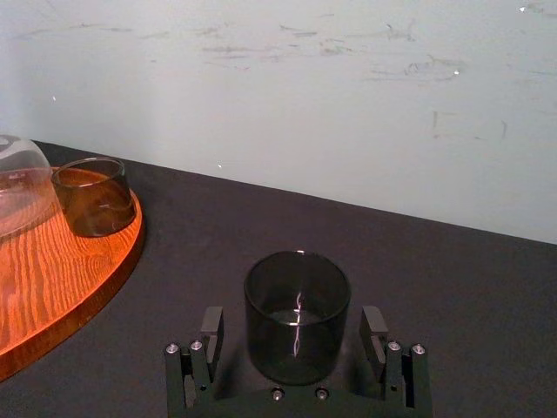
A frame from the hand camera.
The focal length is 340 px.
1. Who's closer to the camera, the tray at <52, 260> or the spot at <374, 156>?
The tray at <52, 260>
2. distance camera the spot at <16, 42>
50.3 centimeters
3. between the spot at <402, 157> and the table at <452, 287> which is further from camera
The spot at <402, 157>
4. How far is the spot at <294, 50> from me, looking through this camera?
36.1 centimeters
5. which is deeper the spot at <159, 246> or the spot at <332, 302>
The spot at <159, 246>
6. How far into the scene is the spot at <93, 164>, counting from the camera?
36.0 centimeters
7. How far would I have to move to get from the tray at <52, 260> to the table at <452, 287> in a straight line?
35.4 centimeters
